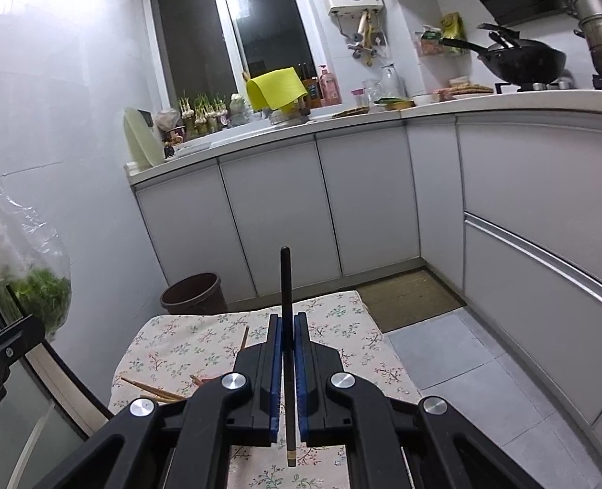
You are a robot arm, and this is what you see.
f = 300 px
Depth estimate for the spot at (293, 140), please.
Answer:
112.3cm.
Can you tell how far the spot at (418, 20) is from the camera?
Answer:
115.7cm.
Find the depth of the spot at (346, 233).
Answer:
127.4cm.
Give the depth of the spot at (169, 190) relative to the camera.
Answer:
113.4cm.
distance the spot at (501, 175) and the spot at (151, 41)
Answer:
205.7cm.
I'm wondering how far the spot at (293, 140) is from the spot at (418, 20).
Answer:
104.4cm.
